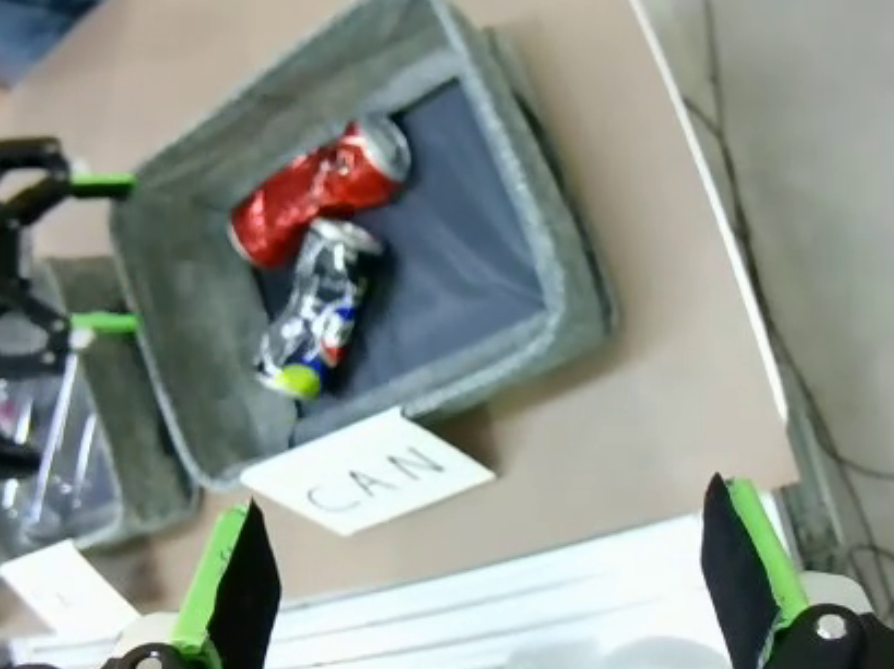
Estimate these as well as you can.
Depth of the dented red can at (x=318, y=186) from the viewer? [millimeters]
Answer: Depth: 509 mm.
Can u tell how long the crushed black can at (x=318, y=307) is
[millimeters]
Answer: Around 118 mm long.
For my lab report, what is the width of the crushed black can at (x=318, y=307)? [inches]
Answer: Approximately 1.8 in.
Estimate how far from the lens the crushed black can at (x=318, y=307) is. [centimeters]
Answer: About 50.4 cm.
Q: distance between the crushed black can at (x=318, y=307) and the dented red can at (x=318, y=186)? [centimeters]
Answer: Just about 7.9 cm.
